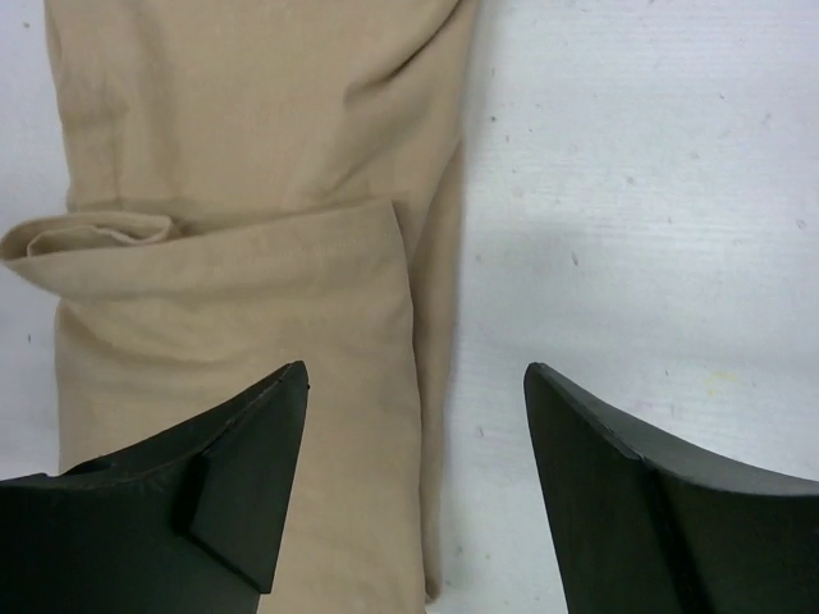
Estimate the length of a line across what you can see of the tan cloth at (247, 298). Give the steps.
True size ≈ 20.3 cm
Edge pixels: (39, 286), (452, 311)
Apparent size = √((452 − 39)² + (311 − 286)²) = 414 px
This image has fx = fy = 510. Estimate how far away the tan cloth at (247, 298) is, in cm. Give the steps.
Distance = focal length × true size / apparent size = 510 × 20.3 / 414 = 25.0 cm
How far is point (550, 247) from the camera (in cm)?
22.8
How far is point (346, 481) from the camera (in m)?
0.26
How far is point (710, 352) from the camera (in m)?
0.22
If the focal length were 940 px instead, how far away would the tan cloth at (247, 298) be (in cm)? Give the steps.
Distance = focal length × true size / apparent size = 940 × 20.3 / 414 = 46.1 cm
